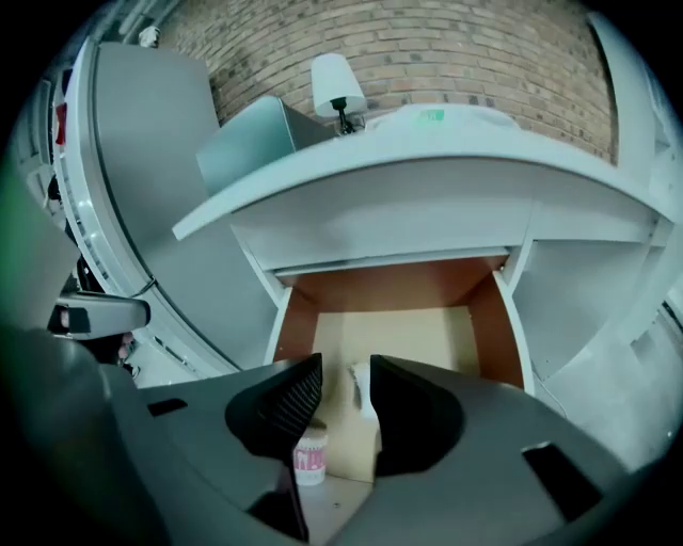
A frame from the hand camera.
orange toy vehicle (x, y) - Orange toy vehicle not found.
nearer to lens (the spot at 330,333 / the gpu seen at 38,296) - Not in the image.
